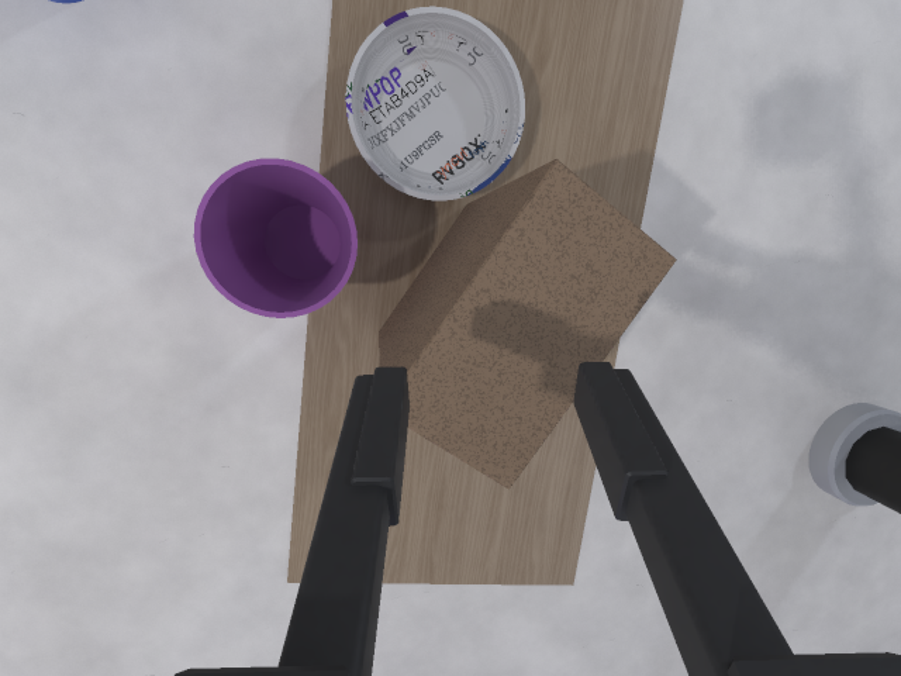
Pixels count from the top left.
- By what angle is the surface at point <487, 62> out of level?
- Approximately 54°
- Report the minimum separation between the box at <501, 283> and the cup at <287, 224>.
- Approximately 3.7 centimetres
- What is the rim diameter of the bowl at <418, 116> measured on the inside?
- Approximately 10.6 centimetres
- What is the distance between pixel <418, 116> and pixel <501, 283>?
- Approximately 19.8 centimetres
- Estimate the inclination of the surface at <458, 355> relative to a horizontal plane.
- Approximately 0°
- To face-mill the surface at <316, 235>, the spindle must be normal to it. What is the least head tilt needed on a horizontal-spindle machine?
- Approximately 90°
